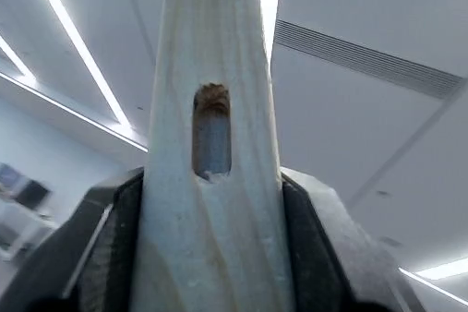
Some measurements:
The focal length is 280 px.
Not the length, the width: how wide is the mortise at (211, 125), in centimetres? about 1.2 centimetres
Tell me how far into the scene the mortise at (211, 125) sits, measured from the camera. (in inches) about 3.6 inches
